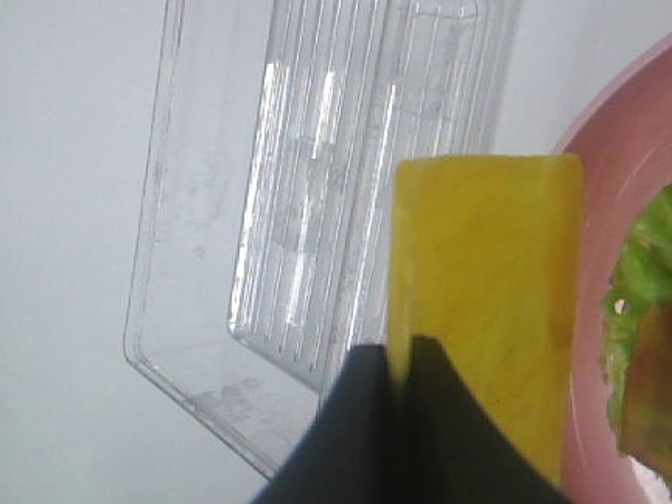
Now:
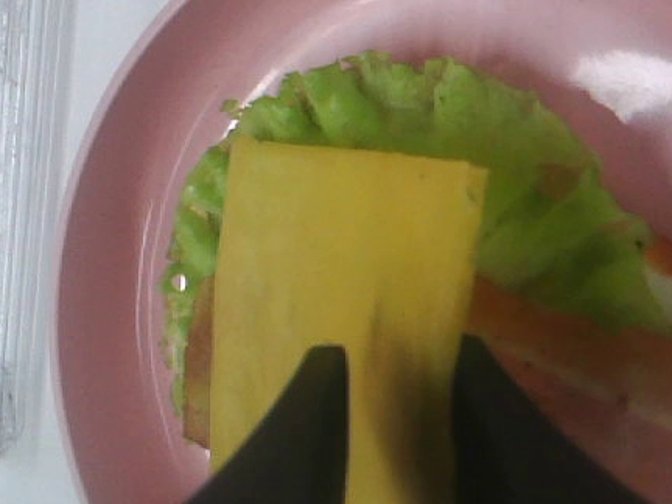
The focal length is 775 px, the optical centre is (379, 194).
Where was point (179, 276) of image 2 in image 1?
[620, 300]
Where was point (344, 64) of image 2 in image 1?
out of view
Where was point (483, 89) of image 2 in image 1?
out of view
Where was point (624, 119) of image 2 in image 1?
out of view
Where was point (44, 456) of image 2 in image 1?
hidden
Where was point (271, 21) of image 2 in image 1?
out of view
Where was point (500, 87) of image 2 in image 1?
out of view
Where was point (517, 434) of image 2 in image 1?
on the gripper
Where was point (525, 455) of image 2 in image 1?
on the gripper
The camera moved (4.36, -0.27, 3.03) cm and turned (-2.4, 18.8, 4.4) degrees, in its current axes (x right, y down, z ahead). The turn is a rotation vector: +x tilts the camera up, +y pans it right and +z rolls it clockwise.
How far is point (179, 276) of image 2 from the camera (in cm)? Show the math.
Match in image 1: (620, 300)
Lens distortion: small
Corrected for the turn = (620, 300) rotated by (2.4, -18.8, -4.4) degrees = (364, 254)
Disparity in x = 364 - 179 = 185 px
Pixels from centre = 364 - 379 = -15 px
Depth = (focal length * move right - pixels from centre * move ahead) / disparity = (775 * 4.36 - (-15) * 3.03) / 185 = (3379 - (-45.45)) / 185 = 3424.45 / 185 = 18.5 cm
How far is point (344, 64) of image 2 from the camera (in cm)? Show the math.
Match in image 1: out of view, so can't triangulate
Depth by eye: about 16.7 cm
